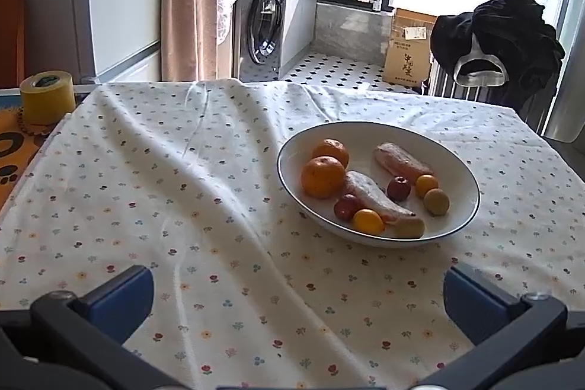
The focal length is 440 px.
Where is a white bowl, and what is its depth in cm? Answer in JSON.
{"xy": [359, 136], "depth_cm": 52.0}
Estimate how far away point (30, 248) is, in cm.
34.6
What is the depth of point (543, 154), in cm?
59.2
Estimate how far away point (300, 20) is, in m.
2.689
